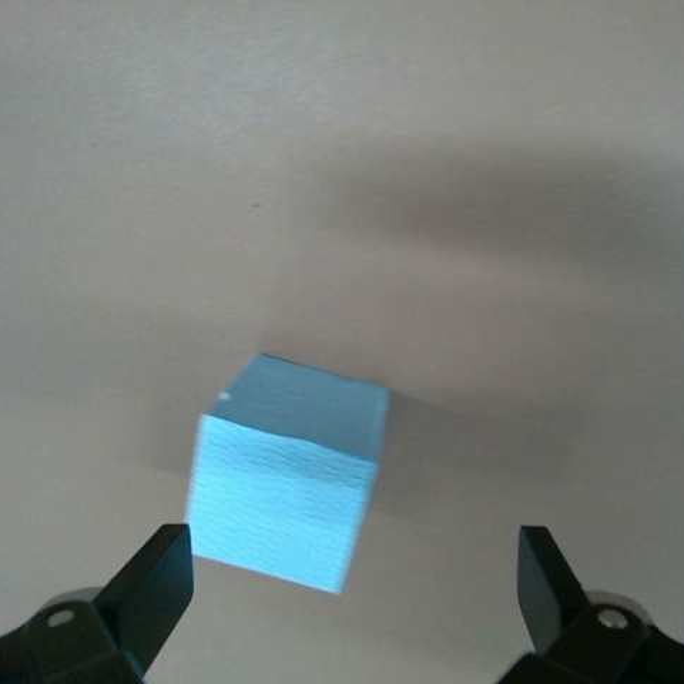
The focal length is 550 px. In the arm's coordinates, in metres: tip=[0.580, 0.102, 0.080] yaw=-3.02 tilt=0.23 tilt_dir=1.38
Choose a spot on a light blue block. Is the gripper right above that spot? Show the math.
Light blue block: at (288, 473)
Where the gripper would land: (363, 513)
Gap right in the picture ≈ -0.024 m
Gap up in the picture ≈ 0.014 m
Picture right, in the arm's axes = (cos(yaw), sin(yaw)) = (cos(-3.02), sin(-3.02)) = (-0.993, -0.121)
Picture up, in the arm's axes = (-sin(yaw), cos(yaw)) = (0.121, -0.993)
Move = gap right × picture right + gap up × picture up = -0.024 × (-0.993, -0.121) + 0.014 × (0.121, -0.993) = (0.026, -0.011) m
Target = tip + move = (0.580, 0.102) + (0.026, -0.011) = (0.606, 0.091) m
Distance to move = √(0.026² + (-0.011)²) = 0.028 m
Lined up (within 0.02 m)? 0.028 ≥ 0.02, so no
